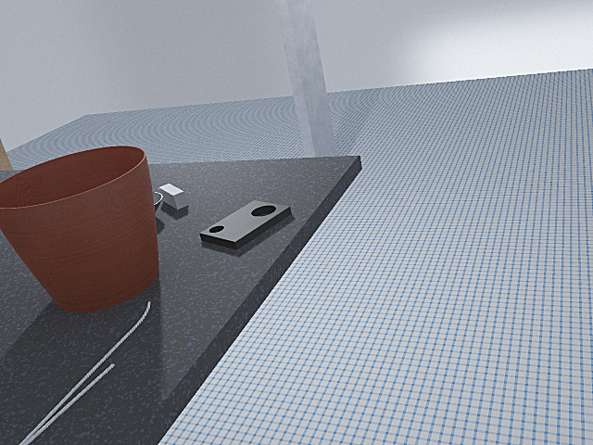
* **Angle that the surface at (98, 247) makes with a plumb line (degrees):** 11
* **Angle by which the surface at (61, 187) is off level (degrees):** 82
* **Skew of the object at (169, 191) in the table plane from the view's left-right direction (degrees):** 55
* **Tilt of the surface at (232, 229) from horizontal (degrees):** 0
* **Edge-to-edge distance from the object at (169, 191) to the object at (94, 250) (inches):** 5.9
